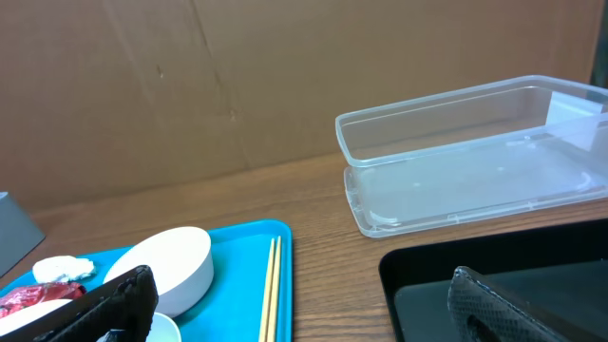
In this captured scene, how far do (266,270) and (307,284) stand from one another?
0.056 m

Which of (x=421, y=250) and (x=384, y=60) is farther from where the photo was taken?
(x=384, y=60)

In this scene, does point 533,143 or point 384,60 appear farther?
point 384,60

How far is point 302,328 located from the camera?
0.290m

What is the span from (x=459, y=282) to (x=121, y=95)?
25.72 inches

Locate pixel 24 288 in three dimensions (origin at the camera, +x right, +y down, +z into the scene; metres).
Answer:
(-0.362, 0.155, 0.399)

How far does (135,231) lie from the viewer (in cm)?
52.6

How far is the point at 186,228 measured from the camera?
39.1cm

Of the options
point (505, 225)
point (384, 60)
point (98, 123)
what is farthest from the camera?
point (98, 123)

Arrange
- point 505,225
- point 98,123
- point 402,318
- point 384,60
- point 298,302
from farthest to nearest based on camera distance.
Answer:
point 98,123 > point 384,60 > point 505,225 > point 298,302 > point 402,318

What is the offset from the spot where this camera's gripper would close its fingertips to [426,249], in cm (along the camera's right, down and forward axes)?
(11.8, 4.0, 19.4)

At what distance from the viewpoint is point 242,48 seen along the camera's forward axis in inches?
21.54

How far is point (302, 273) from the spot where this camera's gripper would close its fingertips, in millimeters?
274

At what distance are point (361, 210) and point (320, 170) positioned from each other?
0.558ft

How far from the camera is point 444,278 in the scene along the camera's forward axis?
0.984 ft

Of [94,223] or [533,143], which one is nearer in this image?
[533,143]

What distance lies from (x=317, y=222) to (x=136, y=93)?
42.7cm

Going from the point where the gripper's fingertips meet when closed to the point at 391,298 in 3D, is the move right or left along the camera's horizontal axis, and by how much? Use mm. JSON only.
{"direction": "right", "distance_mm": 87}

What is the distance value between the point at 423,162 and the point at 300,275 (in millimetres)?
186

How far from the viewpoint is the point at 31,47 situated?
543 millimetres

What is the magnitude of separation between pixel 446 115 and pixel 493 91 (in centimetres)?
7.6

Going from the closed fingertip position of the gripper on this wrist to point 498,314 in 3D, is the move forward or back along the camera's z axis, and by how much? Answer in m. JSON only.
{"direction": "back", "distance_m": 0.023}

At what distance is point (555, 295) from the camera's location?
0.858ft

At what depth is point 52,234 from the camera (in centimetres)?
58.5

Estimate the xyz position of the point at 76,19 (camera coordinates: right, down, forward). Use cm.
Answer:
(-38.4, -25.7, 52.2)

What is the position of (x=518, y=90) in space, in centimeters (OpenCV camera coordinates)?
(33.7, -12.3, 47.4)

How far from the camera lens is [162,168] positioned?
0.656 m
